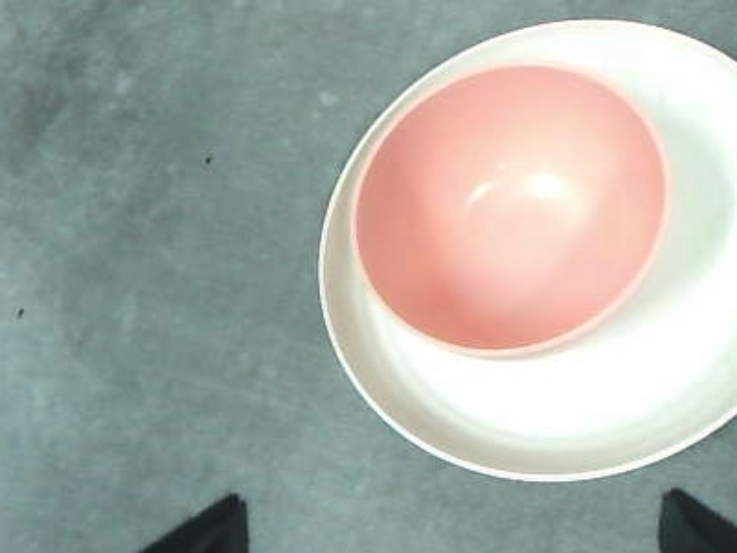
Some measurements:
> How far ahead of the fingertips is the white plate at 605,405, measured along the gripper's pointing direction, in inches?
approximately 7.2 in
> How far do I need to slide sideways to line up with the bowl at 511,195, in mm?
27 mm right
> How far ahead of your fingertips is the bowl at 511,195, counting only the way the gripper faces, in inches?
approximately 10.2 in
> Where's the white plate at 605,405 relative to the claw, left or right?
right
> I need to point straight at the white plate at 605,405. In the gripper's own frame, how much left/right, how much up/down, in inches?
2.4 in right; 2.9 in down
